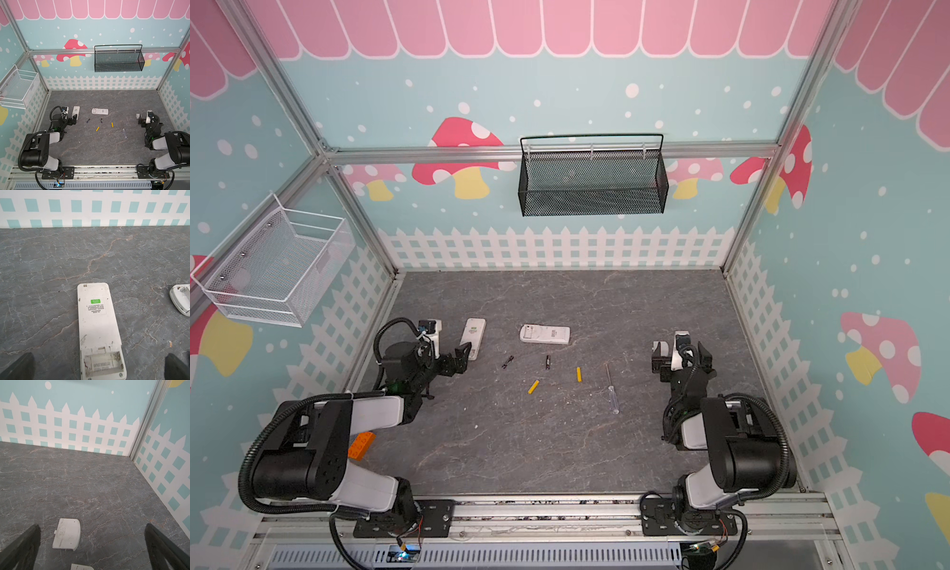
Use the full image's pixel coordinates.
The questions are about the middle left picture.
how far forward must the claw go to be level with the slim remote at pixel [97, 328]
[mm] 78mm
